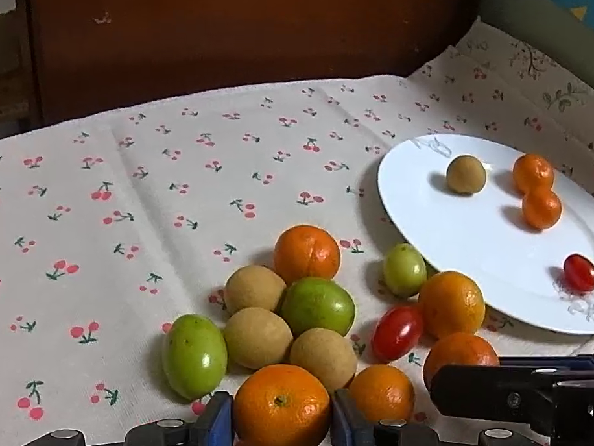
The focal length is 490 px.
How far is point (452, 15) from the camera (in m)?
0.443
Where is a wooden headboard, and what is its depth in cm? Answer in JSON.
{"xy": [139, 2], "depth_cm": 34.2}
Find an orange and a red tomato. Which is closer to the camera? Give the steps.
Orange: pixel (283, 409), depth ≈ 13.9 cm
Red tomato: pixel (401, 328), depth ≈ 21.8 cm
Depths: 13.9 < 21.8
Closer to the camera: orange
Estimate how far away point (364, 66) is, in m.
0.462
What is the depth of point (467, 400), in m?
0.157
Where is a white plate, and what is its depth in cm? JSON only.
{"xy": [477, 237], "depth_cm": 29.4}
